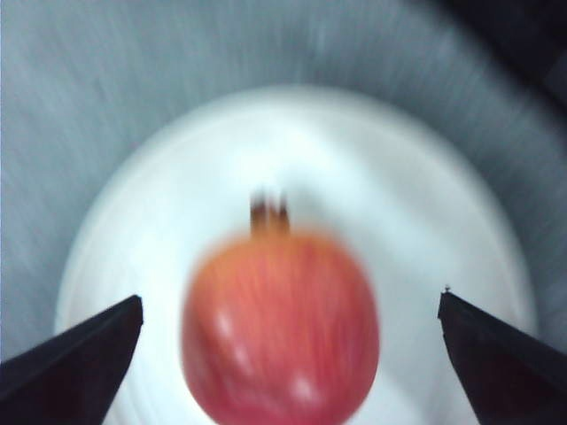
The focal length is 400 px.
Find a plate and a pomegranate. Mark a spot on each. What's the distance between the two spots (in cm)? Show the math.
Plate: pixel (361, 172), depth ≈ 20.7 cm
Pomegranate: pixel (280, 336), depth ≈ 13.4 cm
Difference across the image ≈ 7.4 cm
Depth difference = 20.7 − 13.4 = 7.3 cm
Total distance = √(difference across the image² + depth difference²) = √(7.4² + 7.3²) = 10.4 cm
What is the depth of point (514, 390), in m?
0.08
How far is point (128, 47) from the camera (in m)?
0.23
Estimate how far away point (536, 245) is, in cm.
19.2
